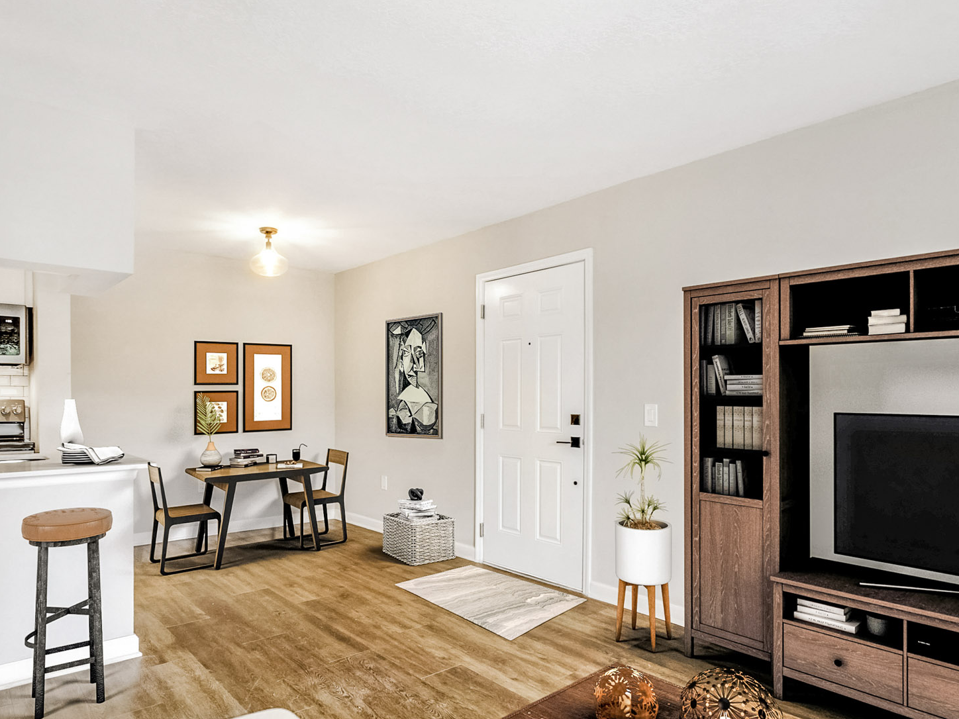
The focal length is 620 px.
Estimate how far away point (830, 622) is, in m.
2.551
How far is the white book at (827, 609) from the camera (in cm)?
257.2
